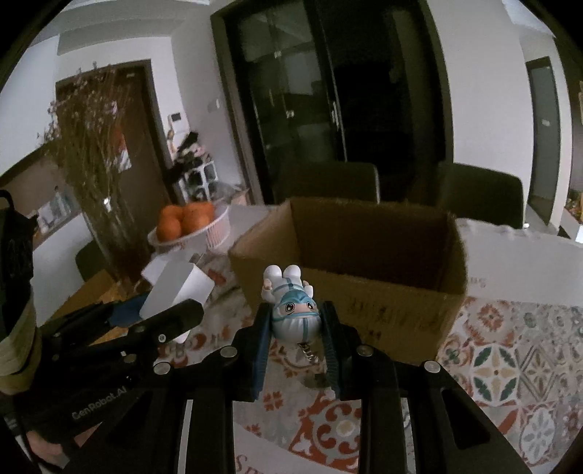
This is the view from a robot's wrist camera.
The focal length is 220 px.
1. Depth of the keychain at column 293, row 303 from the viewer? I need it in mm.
approx. 104 mm
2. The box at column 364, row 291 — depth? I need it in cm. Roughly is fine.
approx. 17 cm
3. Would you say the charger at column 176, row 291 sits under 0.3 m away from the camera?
yes
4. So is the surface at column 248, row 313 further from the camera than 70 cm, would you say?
no
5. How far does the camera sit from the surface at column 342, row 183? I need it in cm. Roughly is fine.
approx. 67 cm
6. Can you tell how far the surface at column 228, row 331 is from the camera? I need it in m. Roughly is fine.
approx. 0.33 m
